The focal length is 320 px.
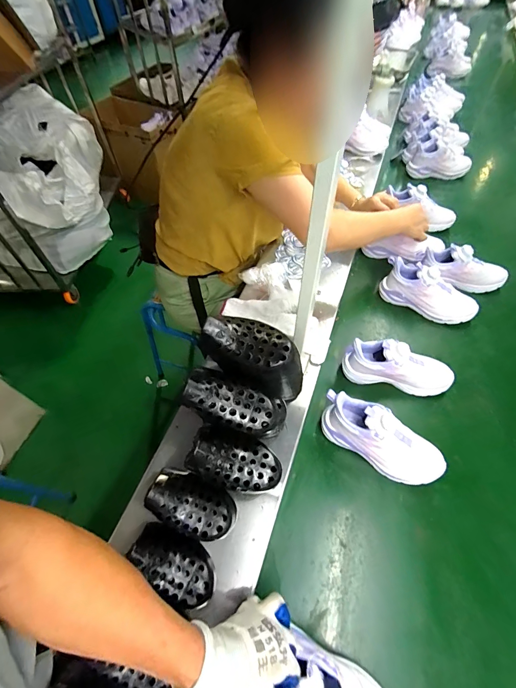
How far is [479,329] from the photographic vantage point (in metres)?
0.770

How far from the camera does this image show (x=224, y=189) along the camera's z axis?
2.357ft

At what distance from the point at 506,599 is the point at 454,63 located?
211.7 centimetres

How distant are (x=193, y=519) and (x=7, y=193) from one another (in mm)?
1727

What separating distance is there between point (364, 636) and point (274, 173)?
76.3cm

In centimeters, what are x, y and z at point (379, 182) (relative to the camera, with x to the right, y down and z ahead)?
(42.2, -56.0, 111.8)

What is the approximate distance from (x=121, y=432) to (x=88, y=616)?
178.1 cm

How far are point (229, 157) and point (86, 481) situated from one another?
6.087 ft

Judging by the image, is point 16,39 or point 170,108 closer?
point 16,39

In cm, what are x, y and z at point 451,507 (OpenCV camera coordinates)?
(33.4, 28.2, 55.6)

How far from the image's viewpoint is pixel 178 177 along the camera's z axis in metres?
0.733

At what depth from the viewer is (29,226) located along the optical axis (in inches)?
63.79

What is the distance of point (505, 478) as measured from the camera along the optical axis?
1.926 ft

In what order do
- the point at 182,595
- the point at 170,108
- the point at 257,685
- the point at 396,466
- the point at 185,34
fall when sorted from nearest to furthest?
the point at 257,685 → the point at 182,595 → the point at 396,466 → the point at 185,34 → the point at 170,108

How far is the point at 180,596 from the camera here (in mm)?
436

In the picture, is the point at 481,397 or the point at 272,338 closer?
the point at 272,338

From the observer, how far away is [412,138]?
1.147 m

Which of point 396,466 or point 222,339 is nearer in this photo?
point 222,339

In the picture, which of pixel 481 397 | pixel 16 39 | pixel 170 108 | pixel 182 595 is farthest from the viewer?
pixel 170 108

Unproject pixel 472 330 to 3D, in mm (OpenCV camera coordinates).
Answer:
(514, -32, 772)

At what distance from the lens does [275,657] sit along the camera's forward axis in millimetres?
336

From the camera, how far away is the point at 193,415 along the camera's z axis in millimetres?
619

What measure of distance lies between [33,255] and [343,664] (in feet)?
6.985
